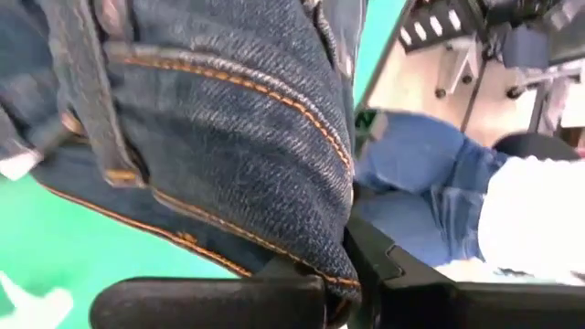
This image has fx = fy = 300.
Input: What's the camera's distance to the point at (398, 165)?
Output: Around 72 centimetres.
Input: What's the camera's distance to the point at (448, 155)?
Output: Around 73 centimetres.
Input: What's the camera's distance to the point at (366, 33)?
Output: Around 50 centimetres.
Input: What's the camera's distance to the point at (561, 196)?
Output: Around 69 centimetres.
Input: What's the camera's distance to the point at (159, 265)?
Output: Around 33 centimetres.
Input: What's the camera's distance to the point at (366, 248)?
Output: Around 7 centimetres.
